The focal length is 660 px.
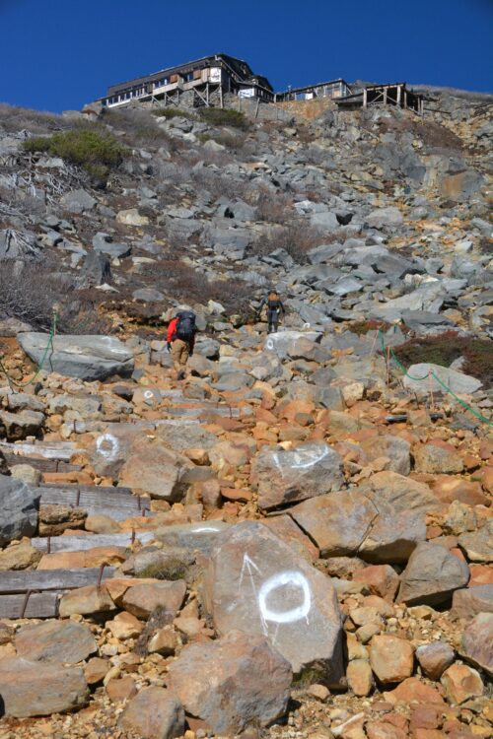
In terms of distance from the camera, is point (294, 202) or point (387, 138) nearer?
point (294, 202)

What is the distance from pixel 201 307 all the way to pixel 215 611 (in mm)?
12676

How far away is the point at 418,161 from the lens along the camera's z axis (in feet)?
112

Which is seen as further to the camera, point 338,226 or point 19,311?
point 338,226

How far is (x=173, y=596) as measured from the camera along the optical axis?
383 cm

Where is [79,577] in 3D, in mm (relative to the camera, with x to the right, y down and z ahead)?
(-1053, 1314, 4129)

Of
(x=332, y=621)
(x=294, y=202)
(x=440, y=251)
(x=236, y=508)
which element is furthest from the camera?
(x=294, y=202)

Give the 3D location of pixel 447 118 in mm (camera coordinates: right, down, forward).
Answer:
(12725, -15914, 41562)

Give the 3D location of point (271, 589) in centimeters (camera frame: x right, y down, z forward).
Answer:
(14, 124, 370)

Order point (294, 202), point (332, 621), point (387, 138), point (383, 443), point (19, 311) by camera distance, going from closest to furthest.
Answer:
point (332, 621) → point (383, 443) → point (19, 311) → point (294, 202) → point (387, 138)

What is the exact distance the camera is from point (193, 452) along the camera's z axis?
6180 millimetres

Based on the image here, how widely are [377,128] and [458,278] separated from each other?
23322mm

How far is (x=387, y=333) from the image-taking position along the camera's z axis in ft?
44.5

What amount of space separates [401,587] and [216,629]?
55.2 inches

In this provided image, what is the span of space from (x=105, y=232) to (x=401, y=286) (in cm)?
886

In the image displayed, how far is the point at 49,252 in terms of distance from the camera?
16.6 meters

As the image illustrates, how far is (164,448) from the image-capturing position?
18.9ft

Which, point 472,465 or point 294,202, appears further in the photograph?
point 294,202

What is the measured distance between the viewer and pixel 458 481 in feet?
19.4

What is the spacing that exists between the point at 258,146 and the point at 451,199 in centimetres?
1128

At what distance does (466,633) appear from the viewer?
3770 millimetres

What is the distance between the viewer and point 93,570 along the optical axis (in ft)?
13.8

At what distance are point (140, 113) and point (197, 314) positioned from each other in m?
24.9
